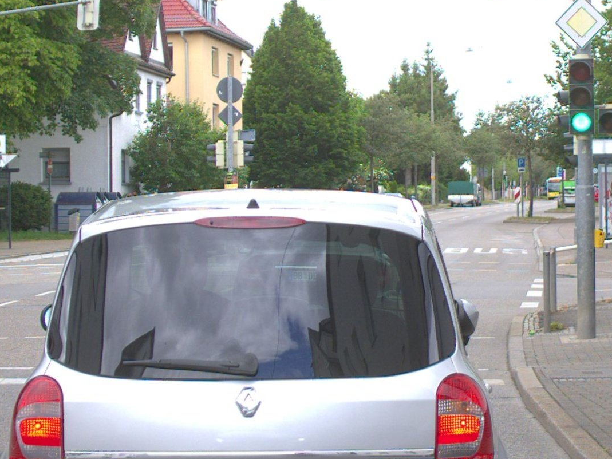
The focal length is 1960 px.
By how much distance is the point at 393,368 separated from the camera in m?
5.87

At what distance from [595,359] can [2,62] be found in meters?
44.6

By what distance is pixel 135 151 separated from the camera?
79.6 m

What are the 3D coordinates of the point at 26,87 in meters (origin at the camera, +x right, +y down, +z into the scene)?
(-8.70, -4.38, 61.19)

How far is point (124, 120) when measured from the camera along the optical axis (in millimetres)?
78323

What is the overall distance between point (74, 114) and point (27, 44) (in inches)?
676

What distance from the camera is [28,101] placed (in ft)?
209

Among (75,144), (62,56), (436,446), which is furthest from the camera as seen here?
(75,144)

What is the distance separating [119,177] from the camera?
7837cm

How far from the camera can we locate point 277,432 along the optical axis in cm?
583

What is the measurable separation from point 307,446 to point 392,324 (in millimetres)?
500

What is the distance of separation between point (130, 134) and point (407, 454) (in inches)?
2901

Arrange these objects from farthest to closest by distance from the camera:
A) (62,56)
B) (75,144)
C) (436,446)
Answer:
(75,144) → (62,56) → (436,446)

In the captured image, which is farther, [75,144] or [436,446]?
[75,144]

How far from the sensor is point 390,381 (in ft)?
19.6

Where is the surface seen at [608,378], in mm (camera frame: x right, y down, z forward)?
(2497, 1218, 16153)

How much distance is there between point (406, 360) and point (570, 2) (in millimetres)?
15580

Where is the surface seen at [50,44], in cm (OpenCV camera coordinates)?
(-804, -578, 6186)

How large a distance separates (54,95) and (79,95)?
1692 mm

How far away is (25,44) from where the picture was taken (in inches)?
2413

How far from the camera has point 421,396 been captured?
5.89m

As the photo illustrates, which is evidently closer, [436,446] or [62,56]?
[436,446]
